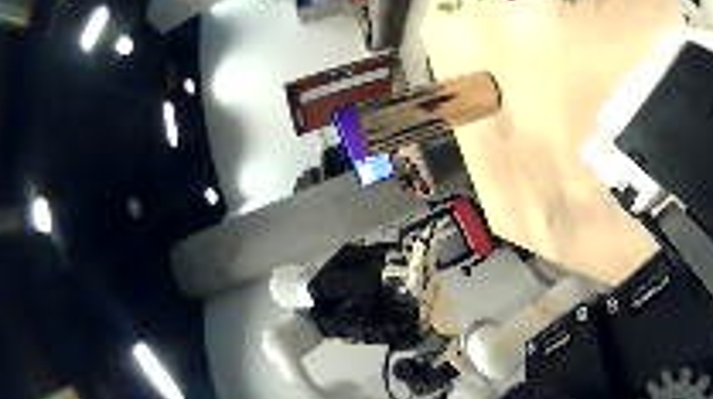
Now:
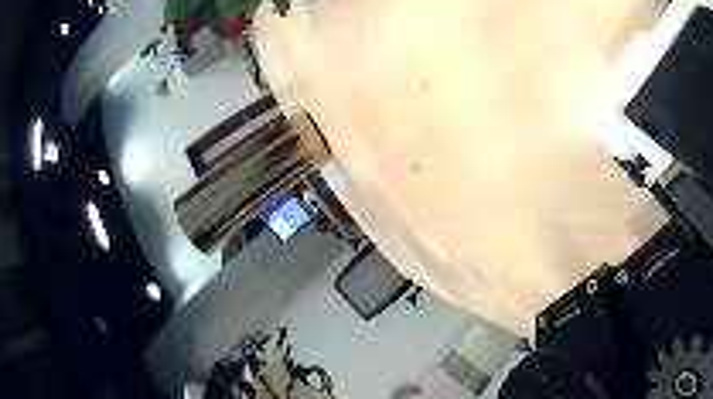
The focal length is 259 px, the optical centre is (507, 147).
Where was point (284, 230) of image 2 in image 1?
[367, 177]
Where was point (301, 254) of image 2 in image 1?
[374, 202]
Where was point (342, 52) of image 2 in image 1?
[582, 36]
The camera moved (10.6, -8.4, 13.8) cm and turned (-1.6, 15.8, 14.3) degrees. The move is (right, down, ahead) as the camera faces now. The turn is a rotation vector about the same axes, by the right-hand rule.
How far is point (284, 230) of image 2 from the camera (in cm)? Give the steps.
In image 1: (367, 177)
Lens distortion: too large to triangulate
Estimated depth ≈ 158.1 cm
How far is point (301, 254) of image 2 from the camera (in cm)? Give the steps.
In image 1: (374, 202)
Lens distortion: too large to triangulate
Estimated depth ≈ 184.9 cm
